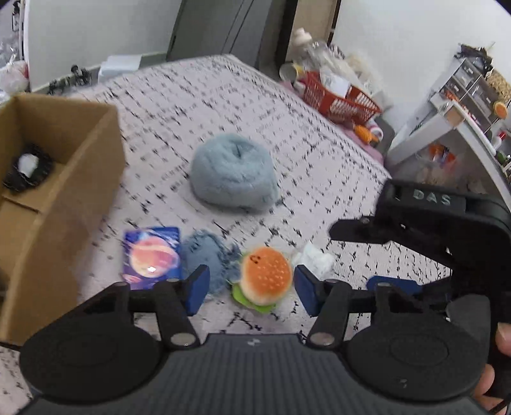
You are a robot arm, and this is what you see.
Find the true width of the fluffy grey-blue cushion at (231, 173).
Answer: roughly 8.4 cm
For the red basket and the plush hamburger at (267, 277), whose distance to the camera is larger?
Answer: The red basket is farther.
